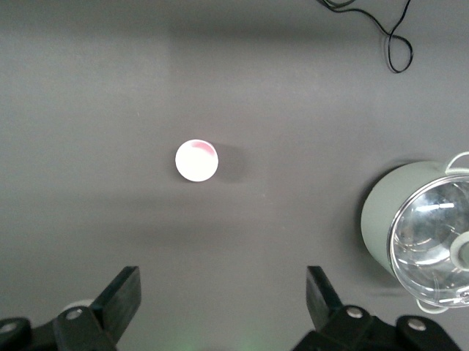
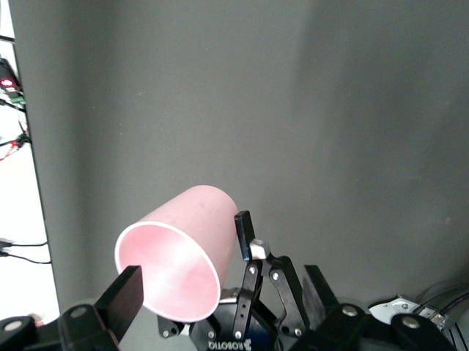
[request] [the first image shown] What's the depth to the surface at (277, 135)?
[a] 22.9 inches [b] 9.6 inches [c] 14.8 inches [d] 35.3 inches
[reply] [a]
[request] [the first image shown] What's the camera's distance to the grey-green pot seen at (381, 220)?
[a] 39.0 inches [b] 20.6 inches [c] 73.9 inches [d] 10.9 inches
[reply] [b]
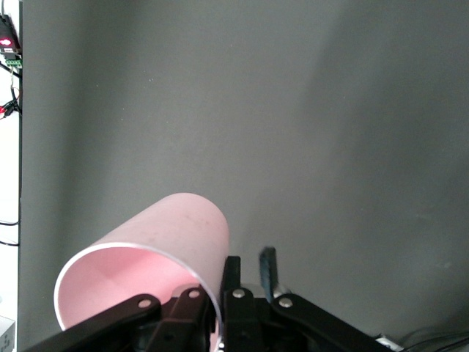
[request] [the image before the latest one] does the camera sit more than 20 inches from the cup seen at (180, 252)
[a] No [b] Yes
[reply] [a]
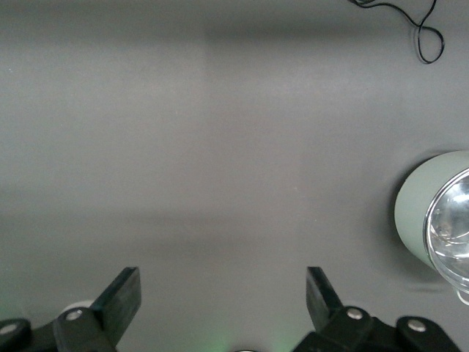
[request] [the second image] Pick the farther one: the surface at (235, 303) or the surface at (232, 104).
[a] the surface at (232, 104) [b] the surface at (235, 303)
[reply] [a]
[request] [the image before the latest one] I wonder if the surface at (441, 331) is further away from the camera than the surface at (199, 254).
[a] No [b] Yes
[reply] [b]
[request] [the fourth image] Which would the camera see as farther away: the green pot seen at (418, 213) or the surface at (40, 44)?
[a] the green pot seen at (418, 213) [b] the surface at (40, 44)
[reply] [b]
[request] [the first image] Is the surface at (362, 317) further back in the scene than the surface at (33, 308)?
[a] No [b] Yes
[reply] [a]
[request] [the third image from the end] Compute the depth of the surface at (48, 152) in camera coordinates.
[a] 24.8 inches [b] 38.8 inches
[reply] [a]
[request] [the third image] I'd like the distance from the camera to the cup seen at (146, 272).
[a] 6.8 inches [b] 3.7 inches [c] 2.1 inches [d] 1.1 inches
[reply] [a]
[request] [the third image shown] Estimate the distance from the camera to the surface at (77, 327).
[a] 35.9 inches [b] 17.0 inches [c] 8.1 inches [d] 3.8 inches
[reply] [d]
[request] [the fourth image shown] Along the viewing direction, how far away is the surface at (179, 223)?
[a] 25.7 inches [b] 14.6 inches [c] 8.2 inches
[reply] [a]
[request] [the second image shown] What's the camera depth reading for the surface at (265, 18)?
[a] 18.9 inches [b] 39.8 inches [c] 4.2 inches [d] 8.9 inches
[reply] [a]
